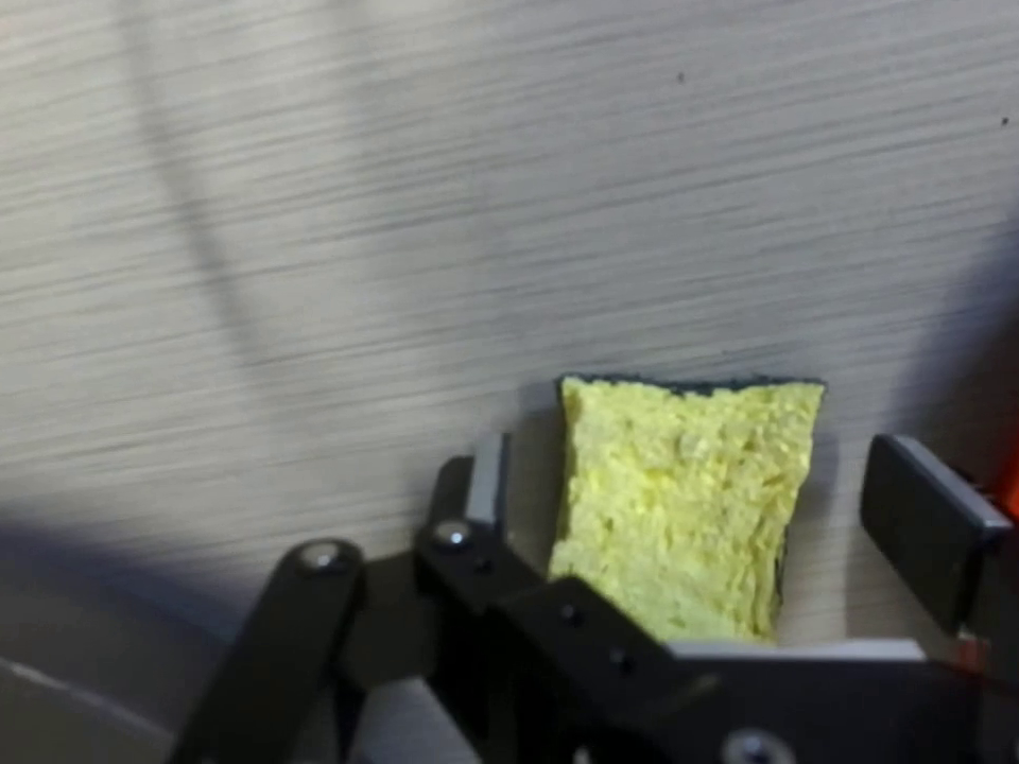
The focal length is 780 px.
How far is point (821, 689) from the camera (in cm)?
9.2
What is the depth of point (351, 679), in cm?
10.9
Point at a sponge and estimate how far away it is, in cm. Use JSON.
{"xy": [684, 488], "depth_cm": 15.8}
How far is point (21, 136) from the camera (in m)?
0.15
